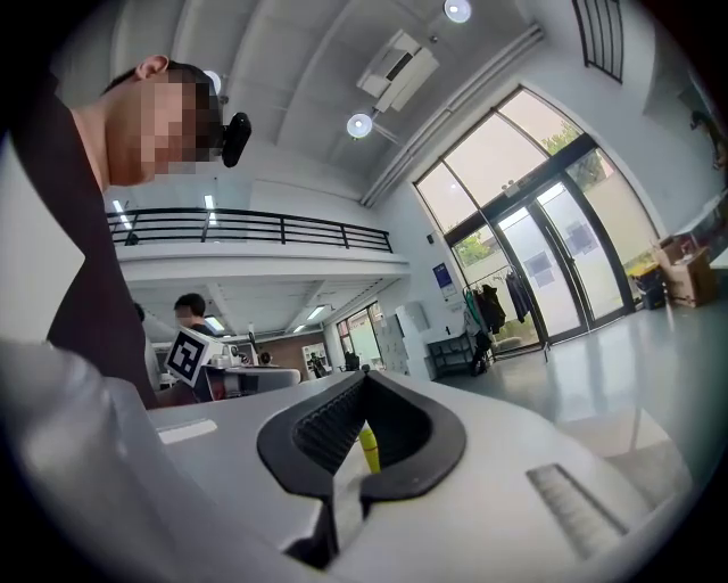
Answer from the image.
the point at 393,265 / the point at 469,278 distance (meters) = 1.6
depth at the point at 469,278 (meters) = 3.1
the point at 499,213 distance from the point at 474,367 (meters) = 2.7
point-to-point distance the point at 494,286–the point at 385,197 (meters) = 3.6
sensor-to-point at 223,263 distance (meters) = 1.9
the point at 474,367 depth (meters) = 2.4
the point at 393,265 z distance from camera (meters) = 3.7
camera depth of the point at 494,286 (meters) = 2.5
